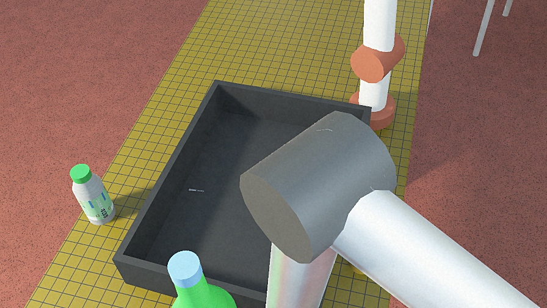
Operator: Tell me the distance from the camera to the surface at 300,266. Don't use digits.
Robot: Thirty-six centimetres
Operator: Could you check which is nearer to the camera, the bottle located at 92,195 or the surface at 514,35?
Robot: The bottle located at 92,195
Operator: Out of the surface at 276,302 and the surface at 201,201, which is closer in?
Robot: The surface at 276,302
Operator: Please report the distance between the lens and the surface at 126,60. Don't use digits.
Robot: Two hundred sixty-four centimetres
Operator: How much more remote from the camera is the surface at 33,123 than the surface at 370,270? Don't use digits.
Robot: Two hundred eight centimetres
Operator: In the actual world, the bottle located at 92,195 is how far from the surface at 126,60? Don't use digits.
Robot: One hundred ninety-four centimetres
Operator: How distant is the surface at 201,201 from the surface at 276,302? Don't use digits.
Robot: Forty-eight centimetres
